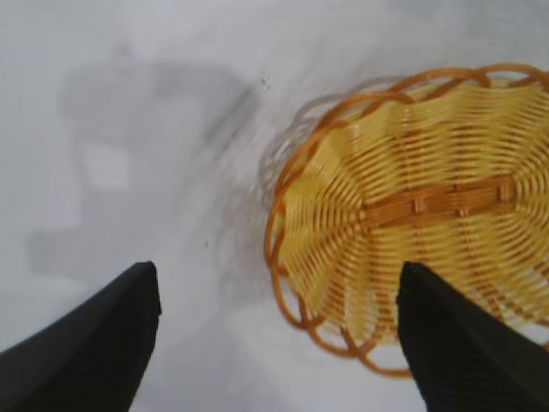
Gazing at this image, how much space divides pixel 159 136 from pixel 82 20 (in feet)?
0.197

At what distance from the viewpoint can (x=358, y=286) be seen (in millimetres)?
201

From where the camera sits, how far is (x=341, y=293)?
19.7 centimetres

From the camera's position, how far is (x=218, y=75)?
212 millimetres

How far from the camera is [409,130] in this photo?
19.0 cm

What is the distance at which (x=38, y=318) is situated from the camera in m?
0.222

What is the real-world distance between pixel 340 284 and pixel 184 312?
3.37 inches

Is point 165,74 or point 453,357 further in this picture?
point 165,74

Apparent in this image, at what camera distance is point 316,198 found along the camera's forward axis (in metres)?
0.193

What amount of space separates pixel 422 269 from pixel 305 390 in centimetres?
16.2

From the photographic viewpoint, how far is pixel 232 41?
21.0 centimetres

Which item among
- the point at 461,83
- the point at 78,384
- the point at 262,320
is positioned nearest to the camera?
the point at 78,384

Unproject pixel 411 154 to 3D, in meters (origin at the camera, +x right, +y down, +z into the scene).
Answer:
(0.058, -0.018, 0.195)

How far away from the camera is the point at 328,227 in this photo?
19.7 centimetres

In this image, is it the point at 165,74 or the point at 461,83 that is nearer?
the point at 461,83

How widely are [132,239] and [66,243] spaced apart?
0.031 metres

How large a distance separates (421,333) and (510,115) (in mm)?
133

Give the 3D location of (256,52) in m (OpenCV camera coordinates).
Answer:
(-0.011, -0.068, 0.212)

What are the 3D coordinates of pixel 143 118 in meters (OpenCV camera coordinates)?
(-0.065, -0.036, 0.211)

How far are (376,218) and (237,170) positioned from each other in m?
0.071

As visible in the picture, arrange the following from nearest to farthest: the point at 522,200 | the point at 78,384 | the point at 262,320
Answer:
1. the point at 78,384
2. the point at 522,200
3. the point at 262,320

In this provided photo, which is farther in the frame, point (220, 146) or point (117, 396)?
point (220, 146)

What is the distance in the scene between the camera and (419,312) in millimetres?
109
